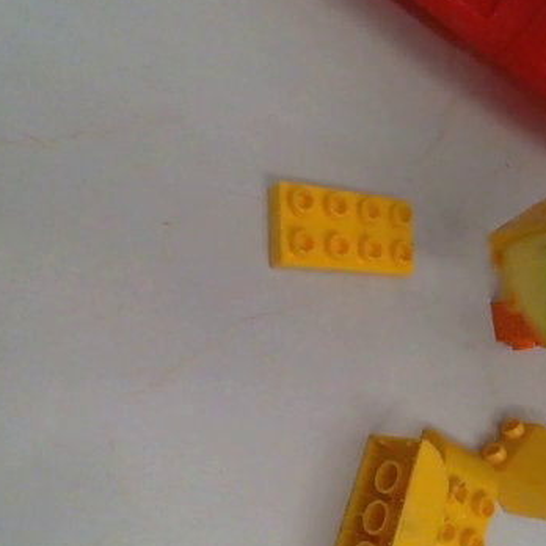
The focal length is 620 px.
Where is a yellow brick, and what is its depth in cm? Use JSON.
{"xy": [330, 229], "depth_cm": 24.0}
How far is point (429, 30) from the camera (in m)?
0.283
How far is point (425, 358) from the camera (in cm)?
26.9
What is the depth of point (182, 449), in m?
0.218
